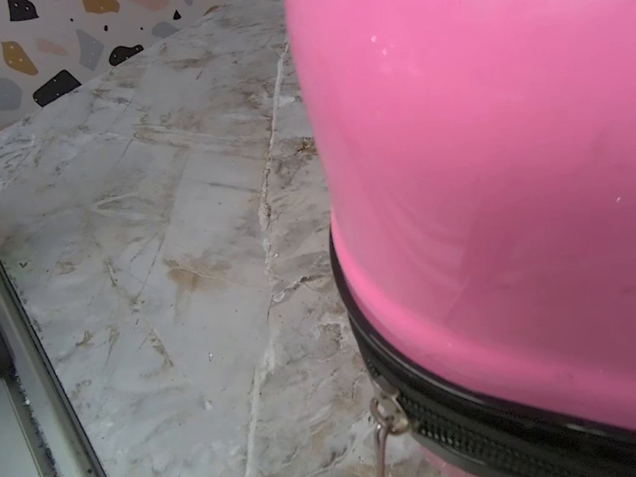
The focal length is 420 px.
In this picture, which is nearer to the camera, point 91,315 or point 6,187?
point 91,315

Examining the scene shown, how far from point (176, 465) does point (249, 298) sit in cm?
10.5

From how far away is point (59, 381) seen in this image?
304mm

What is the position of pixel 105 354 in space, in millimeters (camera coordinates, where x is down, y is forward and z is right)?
(76, 307, -142)

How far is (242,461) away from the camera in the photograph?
23.3 cm

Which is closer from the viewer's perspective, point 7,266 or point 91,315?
point 91,315

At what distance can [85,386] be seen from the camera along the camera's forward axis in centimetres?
29.5

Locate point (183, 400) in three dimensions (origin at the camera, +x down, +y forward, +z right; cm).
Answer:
(9.4, 26.8, -8.1)

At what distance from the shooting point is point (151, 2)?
672 millimetres

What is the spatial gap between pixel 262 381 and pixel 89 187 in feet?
0.923

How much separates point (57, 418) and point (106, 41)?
1.737 feet

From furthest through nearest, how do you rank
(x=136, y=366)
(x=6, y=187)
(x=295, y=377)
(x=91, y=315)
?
(x=6, y=187) → (x=91, y=315) → (x=136, y=366) → (x=295, y=377)

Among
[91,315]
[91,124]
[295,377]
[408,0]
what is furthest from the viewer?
[91,124]

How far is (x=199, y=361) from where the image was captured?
0.927 feet

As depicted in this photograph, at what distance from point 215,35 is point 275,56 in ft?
0.376

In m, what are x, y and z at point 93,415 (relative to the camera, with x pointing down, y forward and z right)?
(0.105, 0.279, -0.138)

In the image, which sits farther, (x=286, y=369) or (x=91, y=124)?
(x=91, y=124)

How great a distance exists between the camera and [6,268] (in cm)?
39.4

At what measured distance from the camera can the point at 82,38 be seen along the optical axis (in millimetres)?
642

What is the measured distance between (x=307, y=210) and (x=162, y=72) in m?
0.316

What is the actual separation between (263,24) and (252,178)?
275 millimetres

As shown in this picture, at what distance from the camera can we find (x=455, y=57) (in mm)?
56

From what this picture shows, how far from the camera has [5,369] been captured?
1.058 feet
